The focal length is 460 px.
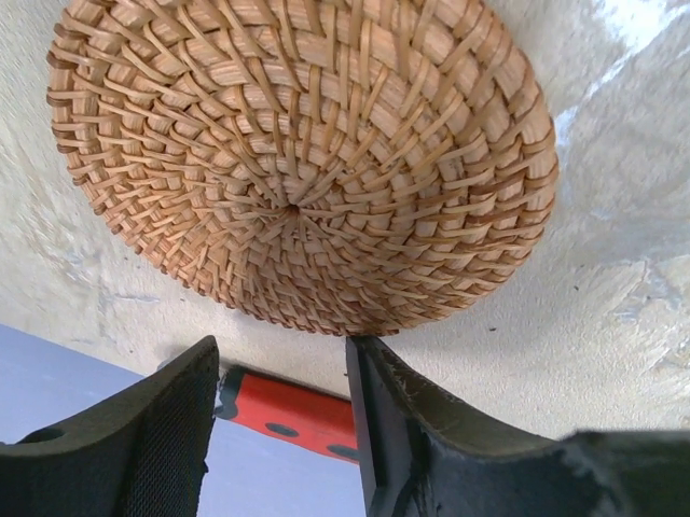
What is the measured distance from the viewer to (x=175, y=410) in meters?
0.092

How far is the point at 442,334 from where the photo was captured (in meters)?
0.139

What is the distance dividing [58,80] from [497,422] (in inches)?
3.95

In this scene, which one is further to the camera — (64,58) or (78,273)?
(78,273)

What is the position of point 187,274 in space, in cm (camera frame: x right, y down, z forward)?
(-4.5, 0.4, 13.0)

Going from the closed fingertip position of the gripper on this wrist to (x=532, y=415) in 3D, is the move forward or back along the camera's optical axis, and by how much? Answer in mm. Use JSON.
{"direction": "forward", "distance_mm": 22}

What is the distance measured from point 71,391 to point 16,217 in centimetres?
15.7

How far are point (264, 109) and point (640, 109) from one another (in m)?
0.064

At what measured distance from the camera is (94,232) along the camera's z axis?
13.3 cm

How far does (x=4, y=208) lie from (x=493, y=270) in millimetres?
140

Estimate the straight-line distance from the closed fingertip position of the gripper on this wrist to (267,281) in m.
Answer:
0.026

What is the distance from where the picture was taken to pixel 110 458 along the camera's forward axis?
0.062 metres

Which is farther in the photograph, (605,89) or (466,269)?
(466,269)

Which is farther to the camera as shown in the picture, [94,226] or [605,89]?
[94,226]

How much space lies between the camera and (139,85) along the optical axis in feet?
0.275

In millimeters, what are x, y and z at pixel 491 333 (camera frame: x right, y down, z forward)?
(41, 21, 135)

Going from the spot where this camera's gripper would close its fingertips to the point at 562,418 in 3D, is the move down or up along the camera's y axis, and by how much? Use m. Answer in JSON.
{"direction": "down", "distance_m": 0.030}

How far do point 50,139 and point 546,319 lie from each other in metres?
0.133

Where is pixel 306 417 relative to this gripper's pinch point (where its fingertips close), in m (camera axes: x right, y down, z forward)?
(0.002, 0.036, 0.033)

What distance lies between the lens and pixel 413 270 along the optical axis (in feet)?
0.358

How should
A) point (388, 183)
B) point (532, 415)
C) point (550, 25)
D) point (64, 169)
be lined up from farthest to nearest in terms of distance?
1. point (532, 415)
2. point (64, 169)
3. point (388, 183)
4. point (550, 25)

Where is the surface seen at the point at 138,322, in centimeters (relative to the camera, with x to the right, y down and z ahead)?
(-8.0, 2.5, 17.3)

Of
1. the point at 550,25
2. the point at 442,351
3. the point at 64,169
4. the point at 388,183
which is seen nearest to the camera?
the point at 550,25

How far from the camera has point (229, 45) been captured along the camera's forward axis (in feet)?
0.249

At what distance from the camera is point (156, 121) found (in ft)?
0.295

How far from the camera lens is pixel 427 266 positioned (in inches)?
4.17
